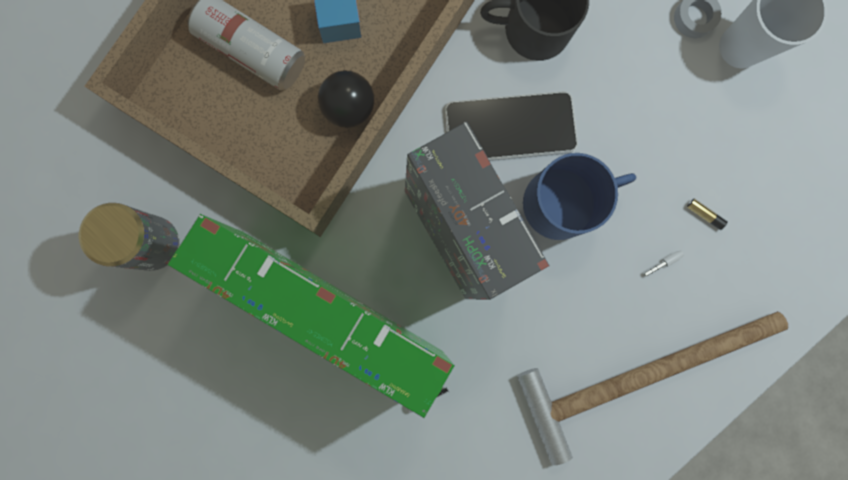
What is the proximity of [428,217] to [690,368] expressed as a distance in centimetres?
36.7

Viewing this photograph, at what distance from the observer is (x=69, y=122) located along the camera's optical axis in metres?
0.821

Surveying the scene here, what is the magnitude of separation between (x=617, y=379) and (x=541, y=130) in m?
0.312

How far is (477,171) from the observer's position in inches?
24.05

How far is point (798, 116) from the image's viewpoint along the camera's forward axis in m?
0.857

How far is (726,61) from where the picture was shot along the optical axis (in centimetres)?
85.8

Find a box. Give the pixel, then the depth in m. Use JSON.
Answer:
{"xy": [470, 215], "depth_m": 0.607}

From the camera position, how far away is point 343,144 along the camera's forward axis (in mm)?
829

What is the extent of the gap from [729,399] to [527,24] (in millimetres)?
509

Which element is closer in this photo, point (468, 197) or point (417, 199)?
point (468, 197)

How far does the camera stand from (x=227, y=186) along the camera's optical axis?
2.697 feet

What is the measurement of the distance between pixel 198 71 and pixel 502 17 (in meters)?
0.377

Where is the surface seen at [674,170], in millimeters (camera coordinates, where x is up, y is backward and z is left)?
(87, -845, -312)

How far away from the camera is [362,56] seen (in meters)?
0.839

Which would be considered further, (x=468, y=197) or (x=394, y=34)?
(x=394, y=34)

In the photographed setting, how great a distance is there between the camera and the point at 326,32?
0.806 meters

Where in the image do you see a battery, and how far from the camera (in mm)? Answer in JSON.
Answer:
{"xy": [707, 214], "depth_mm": 828}

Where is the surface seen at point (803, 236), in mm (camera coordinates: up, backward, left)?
(4, -844, -472)

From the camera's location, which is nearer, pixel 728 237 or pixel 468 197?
pixel 468 197
